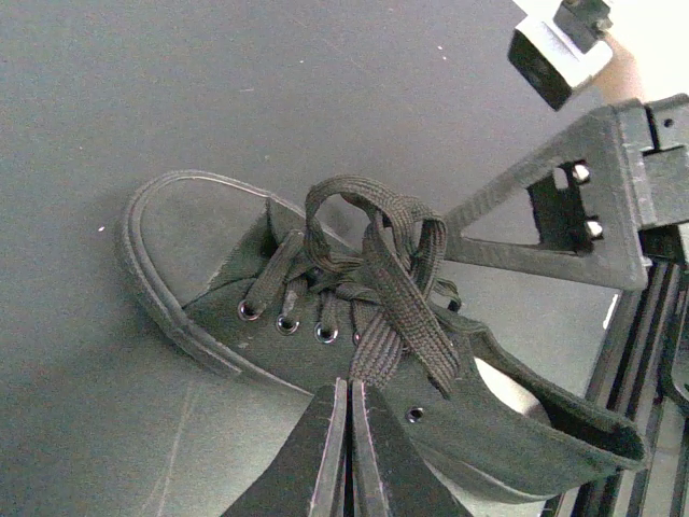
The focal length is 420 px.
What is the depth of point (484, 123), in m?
0.38
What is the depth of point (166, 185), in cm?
17.6
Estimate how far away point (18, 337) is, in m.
0.17
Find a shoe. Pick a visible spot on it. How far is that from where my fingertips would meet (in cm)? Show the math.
Where the fingertips would meet: at (348, 408), depth ≈ 9.6 cm
Shoe: at (252, 285), depth ≈ 17.0 cm
Forward = object depth − fingertip depth = 17.0 − 9.6 = 7.4 cm
Right of the fingertips ≈ -3.8 cm
Down from the fingertips ≈ -2.3 cm
Distance = √(forward² + right² + down²) = √(7.4² + (-3.8)² + (-2.3)²) = 8.6 cm
